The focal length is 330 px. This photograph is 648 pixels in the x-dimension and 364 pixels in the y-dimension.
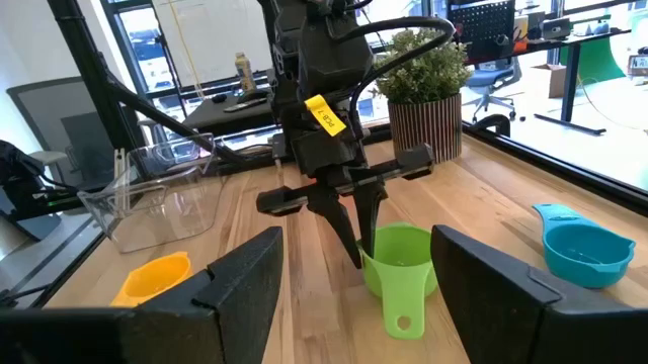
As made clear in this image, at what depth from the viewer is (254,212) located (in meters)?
0.56

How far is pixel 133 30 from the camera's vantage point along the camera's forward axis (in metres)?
3.08

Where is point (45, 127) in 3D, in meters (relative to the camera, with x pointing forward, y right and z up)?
(2.132, -1.868, 0.368)

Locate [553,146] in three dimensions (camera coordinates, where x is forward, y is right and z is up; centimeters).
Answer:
(245.4, 167.9, 28.6)

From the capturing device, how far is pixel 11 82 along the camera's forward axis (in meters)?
2.69

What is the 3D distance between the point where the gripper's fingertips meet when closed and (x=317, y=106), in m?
0.19

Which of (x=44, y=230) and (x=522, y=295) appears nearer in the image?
(x=522, y=295)

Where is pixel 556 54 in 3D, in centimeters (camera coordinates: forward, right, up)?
(326.6, 226.9, 130.5)

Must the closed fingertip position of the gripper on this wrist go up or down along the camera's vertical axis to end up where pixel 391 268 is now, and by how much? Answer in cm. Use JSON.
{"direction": "down", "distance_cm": 5.5}

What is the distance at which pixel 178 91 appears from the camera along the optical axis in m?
3.19

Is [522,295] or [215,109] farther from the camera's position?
[215,109]

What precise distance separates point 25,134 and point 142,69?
123.8cm

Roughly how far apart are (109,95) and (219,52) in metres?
2.68

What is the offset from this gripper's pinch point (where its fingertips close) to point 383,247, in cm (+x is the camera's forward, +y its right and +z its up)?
(23.9, 4.6, -4.8)

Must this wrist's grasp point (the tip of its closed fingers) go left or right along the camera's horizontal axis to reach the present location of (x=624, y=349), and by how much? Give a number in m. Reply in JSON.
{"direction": "right", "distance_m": 0.030}

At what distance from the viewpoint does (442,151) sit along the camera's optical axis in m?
0.60

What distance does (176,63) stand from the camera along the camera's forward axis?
304.7cm

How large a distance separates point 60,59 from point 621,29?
428.0 centimetres

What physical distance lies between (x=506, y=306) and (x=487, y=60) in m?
2.51

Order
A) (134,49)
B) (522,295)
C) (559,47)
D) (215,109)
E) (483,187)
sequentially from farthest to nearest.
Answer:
1. (134,49)
2. (559,47)
3. (215,109)
4. (483,187)
5. (522,295)

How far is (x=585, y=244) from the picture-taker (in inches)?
12.42

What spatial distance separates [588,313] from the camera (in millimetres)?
51

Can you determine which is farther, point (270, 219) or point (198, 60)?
point (198, 60)

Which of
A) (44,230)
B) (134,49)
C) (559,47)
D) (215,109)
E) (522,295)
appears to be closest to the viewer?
(522,295)

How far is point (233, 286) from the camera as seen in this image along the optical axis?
6.5 centimetres

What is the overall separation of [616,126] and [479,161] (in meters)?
2.83

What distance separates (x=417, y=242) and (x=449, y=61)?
340 mm
